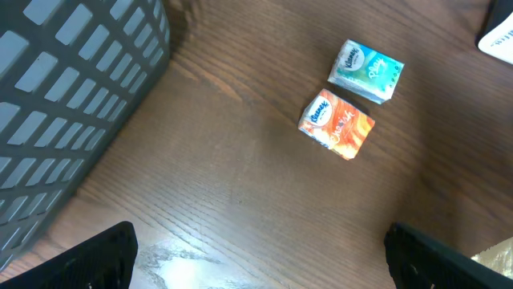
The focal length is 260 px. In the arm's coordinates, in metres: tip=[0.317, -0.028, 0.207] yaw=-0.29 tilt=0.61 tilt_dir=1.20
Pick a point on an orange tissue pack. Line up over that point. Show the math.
Orange tissue pack: pixel (333, 123)
Going straight down, the gripper lands at: (246, 201)
Gap right in the picture ≈ 0.098 m
Gap up in the picture ≈ 0.091 m
Picture right, in the arm's axes = (cos(yaw), sin(yaw)) = (cos(-0.29), sin(-0.29)) = (0.958, -0.286)
Picture up, in the arm's axes = (-sin(yaw), cos(yaw)) = (0.286, 0.958)
Move = gap right × picture right + gap up × picture up = 0.098 × (0.958, -0.286) + 0.091 × (0.286, 0.958) = (0.120, 0.059) m
Goal = tip + move = (0.317, -0.028) + (0.120, 0.059) = (0.437, 0.031) m
Length of the move = √(0.120² + 0.059²) = 0.134 m
Lined up before moving (within 0.02 m)? 0.134 ≥ 0.02, so no
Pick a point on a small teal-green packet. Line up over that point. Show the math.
Small teal-green packet: pixel (365, 71)
Going straight down, the gripper lands at: (246, 201)
Gap right in the picture ≈ 0.137 m
Gap up in the picture ≈ 0.152 m
Picture right, in the arm's axes = (cos(yaw), sin(yaw)) = (cos(-0.29), sin(-0.29)) = (0.958, -0.286)
Picture up, in the arm's axes = (-sin(yaw), cos(yaw)) = (0.286, 0.958)
Move = gap right × picture right + gap up × picture up = 0.137 × (0.958, -0.286) + 0.152 × (0.286, 0.958) = (0.175, 0.106) m
Goal = tip + move = (0.317, -0.028) + (0.175, 0.106) = (0.492, 0.078) m
Length of the move = √(0.175² + 0.106²) = 0.205 m
Lined up before moving (within 0.02 m)? 0.205 ≥ 0.02, so no
